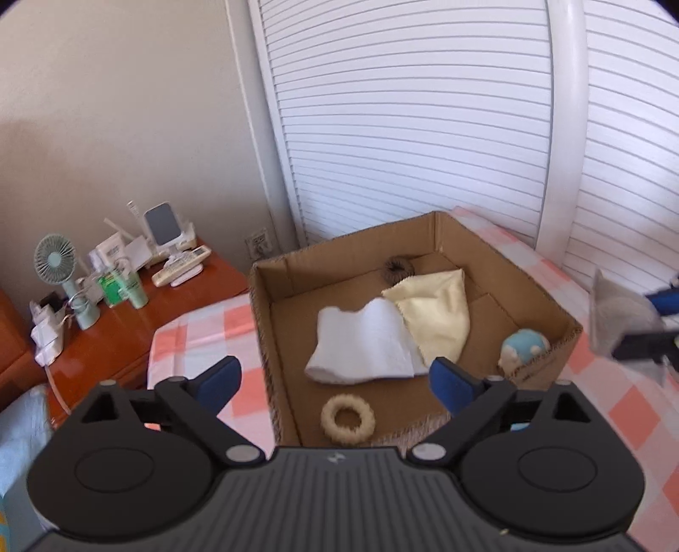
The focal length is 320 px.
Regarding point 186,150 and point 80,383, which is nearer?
point 80,383

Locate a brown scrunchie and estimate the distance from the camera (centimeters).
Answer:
[399,268], 39.4 centimeters

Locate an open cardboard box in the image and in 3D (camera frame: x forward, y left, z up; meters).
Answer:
[467, 238], at (0.347, -0.153, 0.053)

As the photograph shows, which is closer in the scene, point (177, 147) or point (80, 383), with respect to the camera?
point (80, 383)

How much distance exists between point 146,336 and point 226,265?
0.218 m

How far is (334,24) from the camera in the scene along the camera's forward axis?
488mm

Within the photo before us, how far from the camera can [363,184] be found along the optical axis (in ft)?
2.337

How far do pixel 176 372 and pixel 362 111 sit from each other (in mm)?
582

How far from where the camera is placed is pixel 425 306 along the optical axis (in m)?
0.317

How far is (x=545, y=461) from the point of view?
4.7cm

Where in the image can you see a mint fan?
(57, 259)

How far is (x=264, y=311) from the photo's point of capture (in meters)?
0.323

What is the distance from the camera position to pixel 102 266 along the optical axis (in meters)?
0.508

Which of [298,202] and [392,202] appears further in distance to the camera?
[298,202]

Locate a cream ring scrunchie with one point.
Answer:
(348, 418)

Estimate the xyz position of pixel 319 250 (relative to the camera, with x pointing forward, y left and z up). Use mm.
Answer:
(371, 20, 39)

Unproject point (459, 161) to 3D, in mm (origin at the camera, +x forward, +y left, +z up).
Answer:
(492, -213, 212)

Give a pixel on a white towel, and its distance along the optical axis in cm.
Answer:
(365, 344), 29.1 cm

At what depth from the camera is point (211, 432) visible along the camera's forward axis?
64 mm

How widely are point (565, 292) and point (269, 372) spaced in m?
0.363

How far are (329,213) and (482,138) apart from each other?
51.4cm

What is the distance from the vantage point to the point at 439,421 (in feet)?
0.582

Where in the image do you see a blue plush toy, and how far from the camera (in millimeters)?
[524,348], 222 millimeters
